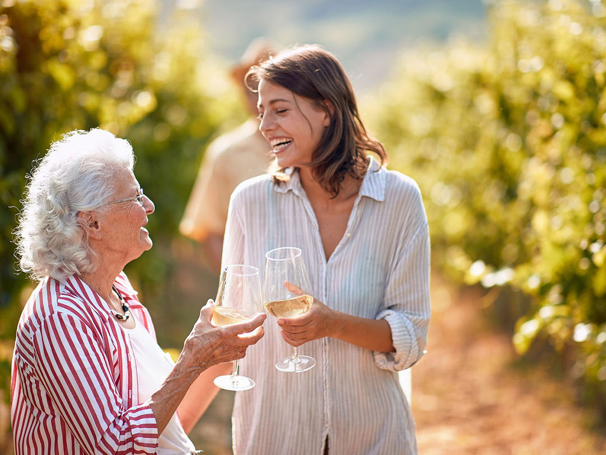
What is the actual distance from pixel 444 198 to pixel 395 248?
20.5 ft

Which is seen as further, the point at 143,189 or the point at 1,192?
the point at 143,189

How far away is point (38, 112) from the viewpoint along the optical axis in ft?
13.5

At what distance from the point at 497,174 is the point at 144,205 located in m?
5.92

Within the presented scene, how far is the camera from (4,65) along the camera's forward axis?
3410mm

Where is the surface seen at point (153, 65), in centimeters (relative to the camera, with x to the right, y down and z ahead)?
(-174, -188, 811)

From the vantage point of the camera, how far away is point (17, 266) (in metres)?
3.94

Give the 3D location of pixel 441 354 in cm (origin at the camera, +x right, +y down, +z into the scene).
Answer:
(175, 161, 893)

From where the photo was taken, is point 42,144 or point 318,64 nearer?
point 318,64

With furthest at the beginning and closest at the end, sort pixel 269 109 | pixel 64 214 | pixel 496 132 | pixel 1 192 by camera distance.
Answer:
pixel 496 132, pixel 1 192, pixel 269 109, pixel 64 214

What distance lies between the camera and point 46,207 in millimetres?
2123

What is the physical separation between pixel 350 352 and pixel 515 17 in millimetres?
6015

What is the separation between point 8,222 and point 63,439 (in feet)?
7.14

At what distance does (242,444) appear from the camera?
2.57 m

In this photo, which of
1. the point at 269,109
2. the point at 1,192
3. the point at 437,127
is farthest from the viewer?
the point at 437,127

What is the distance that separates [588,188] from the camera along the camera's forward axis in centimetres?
396

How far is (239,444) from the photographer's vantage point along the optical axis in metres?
2.59

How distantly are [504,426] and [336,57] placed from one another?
485 centimetres

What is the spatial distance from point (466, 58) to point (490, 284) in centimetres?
575

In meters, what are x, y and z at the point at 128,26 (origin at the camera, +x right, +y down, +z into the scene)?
(-1.82, -2.10, 7.27)

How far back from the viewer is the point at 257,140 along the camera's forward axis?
15.2ft

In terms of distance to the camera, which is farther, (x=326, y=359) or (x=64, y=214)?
(x=326, y=359)

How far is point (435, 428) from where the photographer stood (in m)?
6.66
